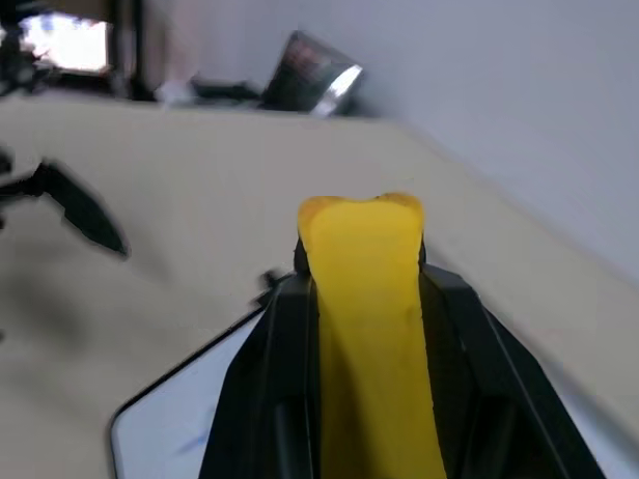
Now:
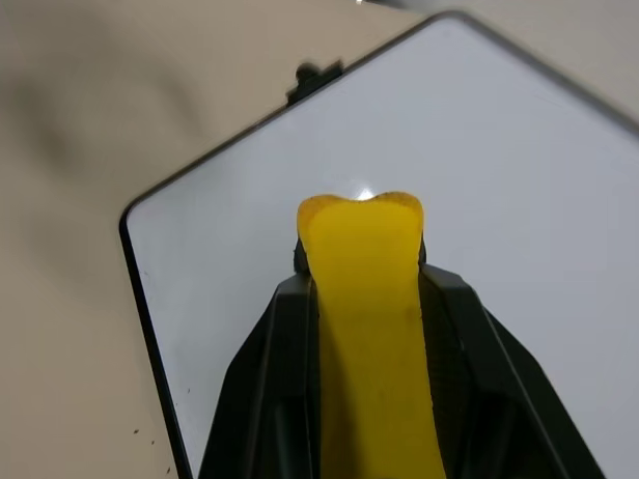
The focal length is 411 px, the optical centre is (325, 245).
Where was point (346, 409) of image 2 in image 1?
moved
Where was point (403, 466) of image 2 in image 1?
moved
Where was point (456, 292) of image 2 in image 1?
on the gripper
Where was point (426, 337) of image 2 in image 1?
on the gripper
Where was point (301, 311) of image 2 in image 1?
on the gripper
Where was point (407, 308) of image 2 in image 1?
moved
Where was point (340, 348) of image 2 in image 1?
moved
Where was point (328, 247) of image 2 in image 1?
moved
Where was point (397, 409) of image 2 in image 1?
moved
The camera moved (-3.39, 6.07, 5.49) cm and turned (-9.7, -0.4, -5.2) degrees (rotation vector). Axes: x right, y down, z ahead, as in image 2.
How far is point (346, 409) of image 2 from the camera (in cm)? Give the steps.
Same point in image 1: it moved, so can't triangulate
Depth: about 8.3 cm
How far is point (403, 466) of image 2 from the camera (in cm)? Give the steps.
Same point in image 1: it moved, so can't triangulate
Depth: about 8.0 cm
